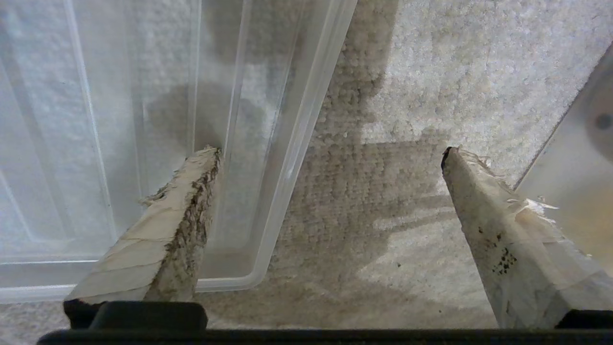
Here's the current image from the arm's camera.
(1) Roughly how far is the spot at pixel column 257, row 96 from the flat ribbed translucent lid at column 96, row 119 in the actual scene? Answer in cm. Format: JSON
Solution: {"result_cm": 5.4}
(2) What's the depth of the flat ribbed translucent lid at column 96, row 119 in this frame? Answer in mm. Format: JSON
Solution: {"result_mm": 102}
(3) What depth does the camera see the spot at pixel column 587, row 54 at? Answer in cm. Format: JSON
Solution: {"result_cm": 12.6}
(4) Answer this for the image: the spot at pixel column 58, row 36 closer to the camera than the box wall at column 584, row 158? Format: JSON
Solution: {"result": true}
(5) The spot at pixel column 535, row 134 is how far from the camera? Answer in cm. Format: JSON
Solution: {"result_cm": 15.2}
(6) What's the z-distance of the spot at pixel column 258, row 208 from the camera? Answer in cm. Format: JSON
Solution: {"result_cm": 14.8}
